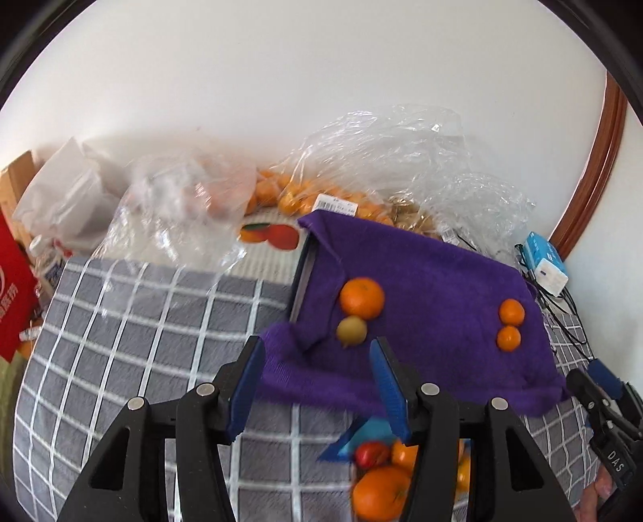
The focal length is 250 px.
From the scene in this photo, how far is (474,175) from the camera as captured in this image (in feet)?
1.047

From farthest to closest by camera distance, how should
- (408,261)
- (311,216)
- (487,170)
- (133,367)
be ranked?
(487,170), (408,261), (311,216), (133,367)

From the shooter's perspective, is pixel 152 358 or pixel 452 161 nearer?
pixel 152 358

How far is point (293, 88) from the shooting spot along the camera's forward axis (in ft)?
0.957

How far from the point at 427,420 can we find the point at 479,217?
0.412 m

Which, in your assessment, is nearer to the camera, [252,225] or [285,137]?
[252,225]

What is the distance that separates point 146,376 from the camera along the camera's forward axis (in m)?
0.155

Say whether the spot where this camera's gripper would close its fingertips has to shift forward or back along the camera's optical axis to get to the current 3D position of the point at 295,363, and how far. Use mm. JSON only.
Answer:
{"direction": "forward", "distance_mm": 31}

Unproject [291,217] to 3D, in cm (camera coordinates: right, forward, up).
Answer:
(-3.7, 33.9, 8.6)

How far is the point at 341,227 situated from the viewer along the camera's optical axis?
0.287 meters

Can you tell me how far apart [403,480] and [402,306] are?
0.575 ft

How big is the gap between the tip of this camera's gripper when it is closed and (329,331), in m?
0.086

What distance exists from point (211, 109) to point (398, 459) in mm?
494

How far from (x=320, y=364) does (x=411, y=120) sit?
0.966 feet

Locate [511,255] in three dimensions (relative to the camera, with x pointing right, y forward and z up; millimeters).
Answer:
(379, 374, 47)

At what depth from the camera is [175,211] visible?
0.234m

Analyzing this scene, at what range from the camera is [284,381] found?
0.509 ft

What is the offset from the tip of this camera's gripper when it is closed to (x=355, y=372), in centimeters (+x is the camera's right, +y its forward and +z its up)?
(3.1, 6.1, -4.2)

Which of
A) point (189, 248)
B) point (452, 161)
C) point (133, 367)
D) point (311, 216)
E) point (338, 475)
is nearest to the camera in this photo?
point (338, 475)

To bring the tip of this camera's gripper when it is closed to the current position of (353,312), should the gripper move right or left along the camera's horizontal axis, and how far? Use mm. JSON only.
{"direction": "right", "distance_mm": 31}

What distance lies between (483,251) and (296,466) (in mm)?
378

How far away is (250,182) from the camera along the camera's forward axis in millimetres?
285

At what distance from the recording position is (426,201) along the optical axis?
33.7 centimetres

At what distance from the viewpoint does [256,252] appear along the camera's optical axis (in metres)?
0.278

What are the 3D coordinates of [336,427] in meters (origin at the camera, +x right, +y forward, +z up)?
(0.014, 0.162, -0.111)

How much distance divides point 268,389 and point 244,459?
0.188 feet

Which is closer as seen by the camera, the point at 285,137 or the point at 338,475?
the point at 338,475
